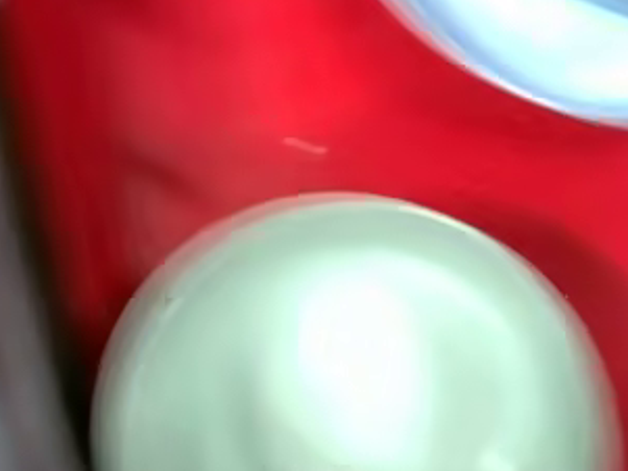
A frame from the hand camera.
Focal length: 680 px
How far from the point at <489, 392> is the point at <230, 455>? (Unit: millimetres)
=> ~82 mm
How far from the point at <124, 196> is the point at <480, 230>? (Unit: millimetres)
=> ~110 mm
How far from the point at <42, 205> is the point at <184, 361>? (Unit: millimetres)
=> ~64 mm
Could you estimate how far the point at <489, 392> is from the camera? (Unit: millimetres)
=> ~200 mm
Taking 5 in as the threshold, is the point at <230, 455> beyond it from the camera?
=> yes
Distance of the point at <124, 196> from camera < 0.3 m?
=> yes
